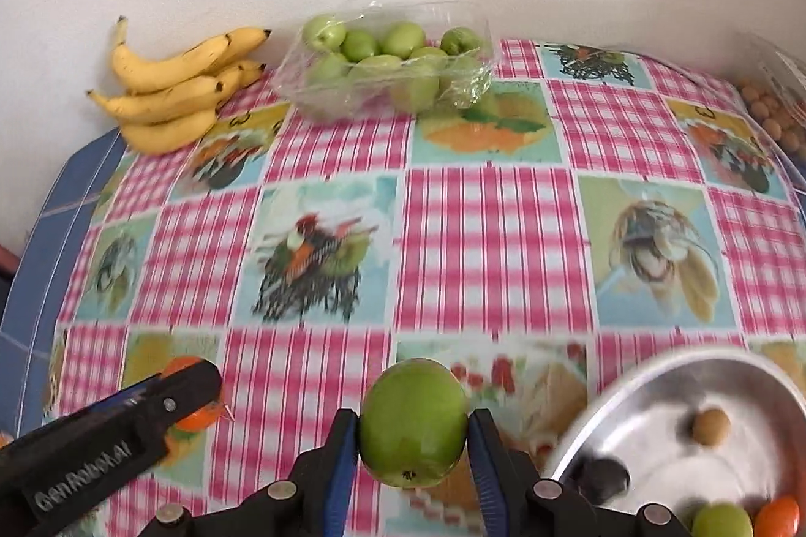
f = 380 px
Suppose I mirror this picture across its vertical axis. Would the metal bowl at 640,420 then appear on the right or left?
=> Left
If this photo were rotated 180 degrees, would the metal bowl at 640,420 end up left of centre?
=> Yes
